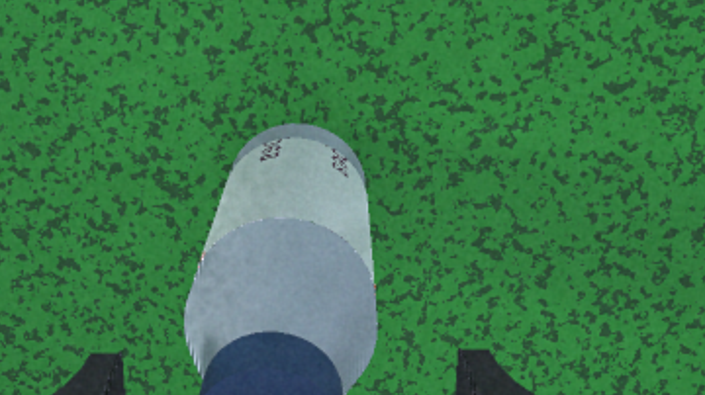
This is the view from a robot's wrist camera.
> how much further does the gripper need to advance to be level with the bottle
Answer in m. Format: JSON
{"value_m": 0.007}
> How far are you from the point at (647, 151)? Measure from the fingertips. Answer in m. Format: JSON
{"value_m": 0.159}
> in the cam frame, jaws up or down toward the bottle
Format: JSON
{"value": "up"}
